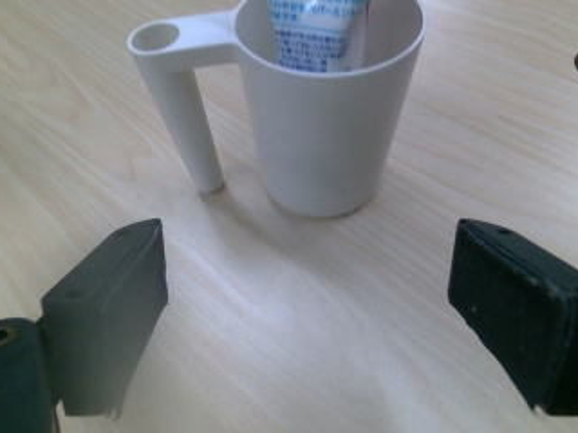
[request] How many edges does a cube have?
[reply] A cube has twelve edges.
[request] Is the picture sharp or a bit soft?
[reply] The picture is a bit soft and grainy, so the small print is hard to read.
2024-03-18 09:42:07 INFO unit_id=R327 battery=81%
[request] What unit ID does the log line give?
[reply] The log line gives the unit ID as R327.
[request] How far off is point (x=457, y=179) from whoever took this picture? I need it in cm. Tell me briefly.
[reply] Estimated at 23.0 cm.
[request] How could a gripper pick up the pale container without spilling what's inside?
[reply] Grip it gently by its handle or sides and keep it upright while lifting.
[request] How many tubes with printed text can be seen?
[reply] Just one
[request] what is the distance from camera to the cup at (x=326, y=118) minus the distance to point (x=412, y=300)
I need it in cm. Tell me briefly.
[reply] Estimated -3.5 cm.
